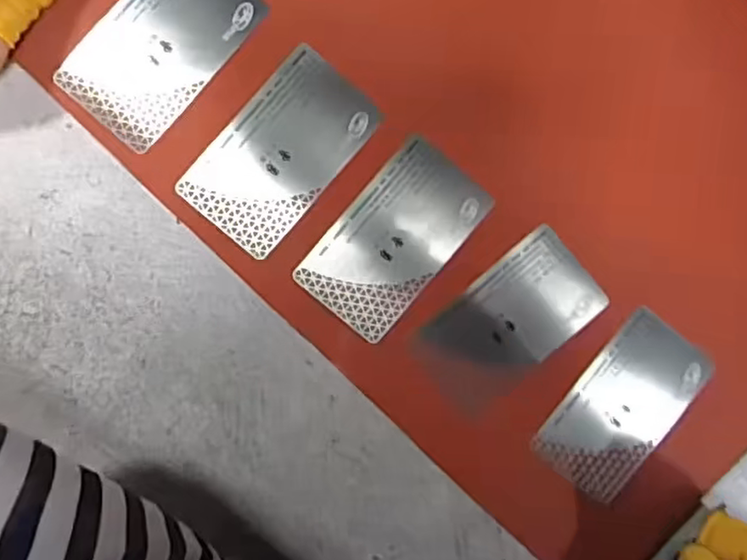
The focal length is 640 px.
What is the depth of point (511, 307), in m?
0.297
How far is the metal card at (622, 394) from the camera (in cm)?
30.7
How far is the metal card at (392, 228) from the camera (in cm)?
29.3
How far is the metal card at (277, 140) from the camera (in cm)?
28.7
